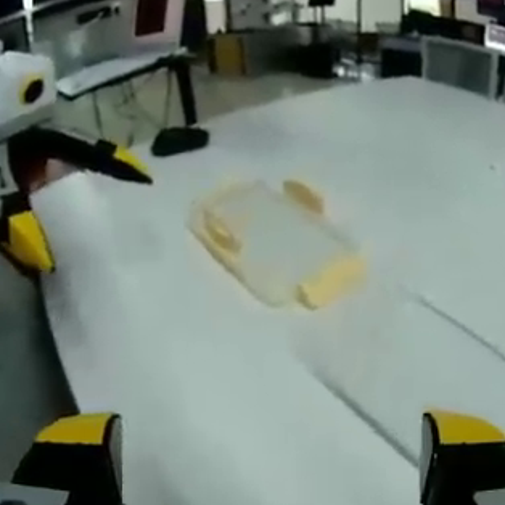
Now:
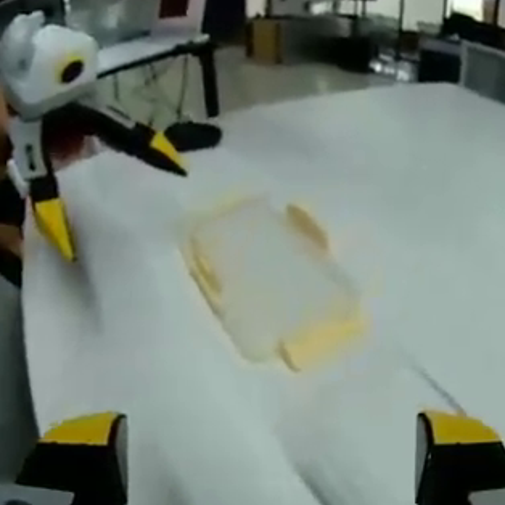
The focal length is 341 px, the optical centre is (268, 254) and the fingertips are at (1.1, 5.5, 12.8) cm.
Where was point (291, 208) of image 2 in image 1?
[288, 183]
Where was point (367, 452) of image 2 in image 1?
[388, 369]
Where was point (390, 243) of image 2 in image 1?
[378, 207]
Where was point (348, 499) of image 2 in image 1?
[378, 409]
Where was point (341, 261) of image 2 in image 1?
[337, 223]
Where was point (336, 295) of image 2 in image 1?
[338, 249]
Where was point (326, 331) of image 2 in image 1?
[335, 278]
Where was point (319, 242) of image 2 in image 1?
[315, 208]
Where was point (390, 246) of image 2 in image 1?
[378, 209]
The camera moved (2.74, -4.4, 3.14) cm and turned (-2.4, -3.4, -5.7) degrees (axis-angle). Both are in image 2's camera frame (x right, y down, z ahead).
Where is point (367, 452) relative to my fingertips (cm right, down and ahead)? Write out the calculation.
Match in image 1: (388, 369)
Lens distortion: too large to triangulate
Depth by eye ~ 17.8 cm
Right of the camera ~ 6.1 cm
Down from the camera ~ 12.2 cm
From the fingertips = (right, down, depth) - fingertips = (6.1, 12.2, 17.8) - (1.1, 5.5, 12.8) = (5.0, 6.7, 5.0) cm
Between the fingers? no
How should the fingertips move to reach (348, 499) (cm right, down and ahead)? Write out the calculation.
Match in image 1: (378, 409)
Lens distortion: too large to triangulate
Depth by eye ~ 15.7 cm
Right of the camera ~ 4.6 cm
Down from the camera ~ 14.2 cm
From the fingertips = (right, down, depth) - fingertips = (4.6, 14.2, 15.7) - (1.1, 5.5, 12.8) = (3.5, 8.7, 2.9) cm
Between the fingers? no
